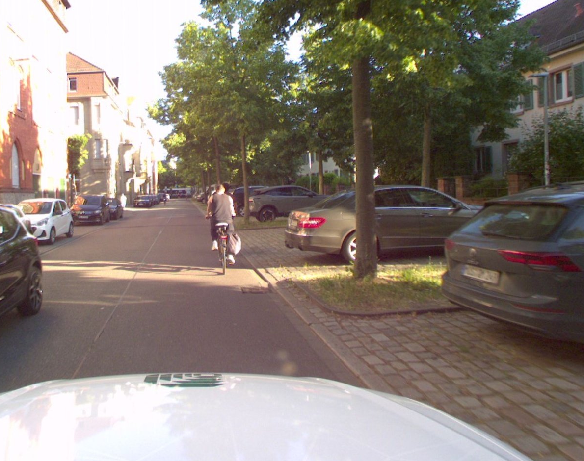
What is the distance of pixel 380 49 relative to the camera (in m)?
4.97

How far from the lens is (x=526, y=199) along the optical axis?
5044 millimetres

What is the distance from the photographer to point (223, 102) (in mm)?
16560

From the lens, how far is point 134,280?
8111 millimetres

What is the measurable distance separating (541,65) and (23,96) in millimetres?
21903

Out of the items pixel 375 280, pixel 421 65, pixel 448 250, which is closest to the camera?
pixel 448 250

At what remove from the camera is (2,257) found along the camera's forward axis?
15.4ft

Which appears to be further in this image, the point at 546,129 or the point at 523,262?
the point at 546,129

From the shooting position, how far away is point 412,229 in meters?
9.95

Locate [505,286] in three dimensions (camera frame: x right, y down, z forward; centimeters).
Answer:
(170, 45, 468)

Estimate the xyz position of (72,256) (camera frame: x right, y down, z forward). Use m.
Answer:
(-5.67, 0.71, 11.36)

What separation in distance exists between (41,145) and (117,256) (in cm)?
1720

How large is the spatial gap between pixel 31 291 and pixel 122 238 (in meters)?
10.2

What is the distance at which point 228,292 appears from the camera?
7278mm

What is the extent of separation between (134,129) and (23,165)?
48.8 metres

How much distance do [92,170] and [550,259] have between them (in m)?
48.1

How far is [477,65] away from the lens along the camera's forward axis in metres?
15.6

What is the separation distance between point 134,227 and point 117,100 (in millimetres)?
41155

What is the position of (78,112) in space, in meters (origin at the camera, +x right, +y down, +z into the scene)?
(-22.50, -12.16, 45.42)

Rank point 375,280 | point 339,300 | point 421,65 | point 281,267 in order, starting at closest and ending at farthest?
point 339,300 → point 375,280 → point 421,65 → point 281,267

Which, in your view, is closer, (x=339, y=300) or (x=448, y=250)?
(x=448, y=250)

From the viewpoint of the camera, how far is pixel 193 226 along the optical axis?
19698 millimetres

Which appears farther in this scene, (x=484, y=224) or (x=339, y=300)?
(x=339, y=300)
